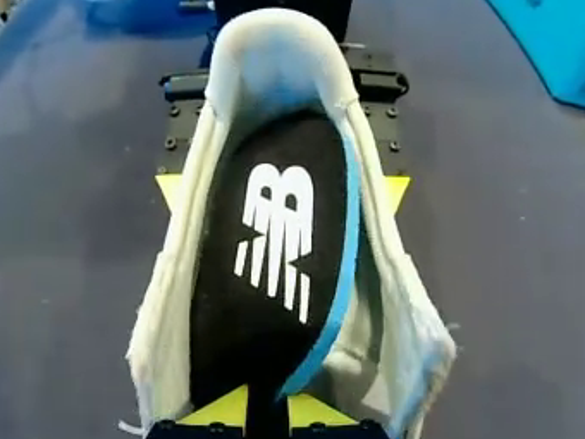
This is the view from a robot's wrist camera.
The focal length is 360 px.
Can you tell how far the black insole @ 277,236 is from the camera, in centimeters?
11.9
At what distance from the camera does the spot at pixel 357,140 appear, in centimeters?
11.5
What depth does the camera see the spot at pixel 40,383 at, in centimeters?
16.5
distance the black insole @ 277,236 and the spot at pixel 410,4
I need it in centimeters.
32.4
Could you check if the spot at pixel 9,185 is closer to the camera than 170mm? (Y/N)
N.
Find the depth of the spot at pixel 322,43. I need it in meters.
0.110
